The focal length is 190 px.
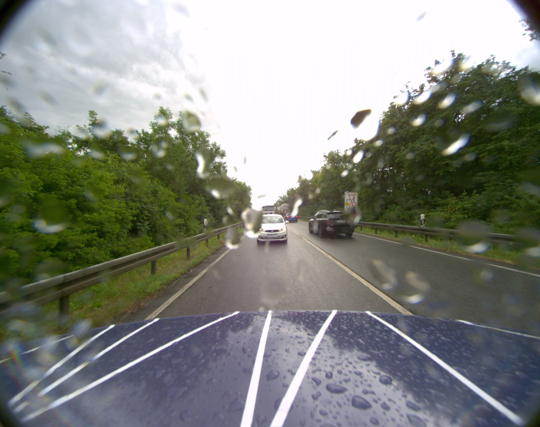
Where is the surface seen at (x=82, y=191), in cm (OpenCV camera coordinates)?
(-511, -64, 513)

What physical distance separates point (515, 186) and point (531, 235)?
9.41 feet

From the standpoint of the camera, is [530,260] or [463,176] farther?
[463,176]

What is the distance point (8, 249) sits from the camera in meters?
2.97

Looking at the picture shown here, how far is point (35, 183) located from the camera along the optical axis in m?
4.55

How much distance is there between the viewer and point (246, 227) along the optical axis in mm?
21958

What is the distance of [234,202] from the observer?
40387 mm

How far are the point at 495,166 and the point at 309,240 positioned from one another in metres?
9.68

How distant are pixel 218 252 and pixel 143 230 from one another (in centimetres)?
355

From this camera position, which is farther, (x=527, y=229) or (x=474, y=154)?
(x=474, y=154)

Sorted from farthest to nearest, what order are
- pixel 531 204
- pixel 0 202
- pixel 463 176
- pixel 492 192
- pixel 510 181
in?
pixel 463 176 > pixel 492 192 > pixel 510 181 > pixel 531 204 > pixel 0 202

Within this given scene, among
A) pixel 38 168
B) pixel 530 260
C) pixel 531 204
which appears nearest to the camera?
pixel 38 168

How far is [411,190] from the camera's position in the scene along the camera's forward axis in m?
14.5

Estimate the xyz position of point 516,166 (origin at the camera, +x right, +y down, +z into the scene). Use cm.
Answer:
(1141, -228, 882)

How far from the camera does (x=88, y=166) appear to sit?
6617 mm

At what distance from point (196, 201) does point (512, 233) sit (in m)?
17.5

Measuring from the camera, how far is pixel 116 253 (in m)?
5.72

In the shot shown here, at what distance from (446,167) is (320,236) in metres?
9.42

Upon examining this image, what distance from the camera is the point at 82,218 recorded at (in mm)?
5306

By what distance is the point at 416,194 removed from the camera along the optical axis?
44.3 feet

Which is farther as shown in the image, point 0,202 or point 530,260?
point 530,260

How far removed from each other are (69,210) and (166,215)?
6367mm

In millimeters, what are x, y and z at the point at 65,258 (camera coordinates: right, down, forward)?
(-4641, 970, 4279)
